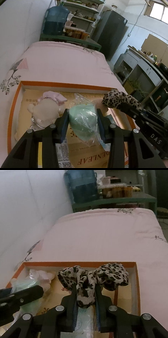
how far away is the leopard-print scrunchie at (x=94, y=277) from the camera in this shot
11.6 cm
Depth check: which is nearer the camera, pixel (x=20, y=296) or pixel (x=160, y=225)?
pixel (x=20, y=296)
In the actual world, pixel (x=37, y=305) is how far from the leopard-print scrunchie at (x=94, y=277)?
10.6 cm
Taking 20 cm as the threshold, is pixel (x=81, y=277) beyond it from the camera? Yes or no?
no
